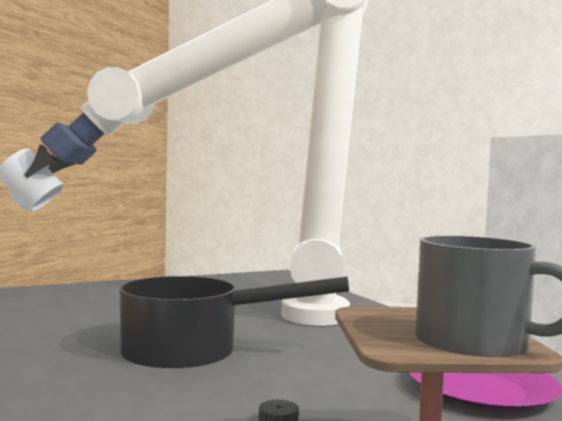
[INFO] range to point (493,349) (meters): 0.422
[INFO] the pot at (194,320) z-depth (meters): 0.766
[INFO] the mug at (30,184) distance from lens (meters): 1.023
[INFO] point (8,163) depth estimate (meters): 1.019
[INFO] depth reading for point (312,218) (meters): 1.003
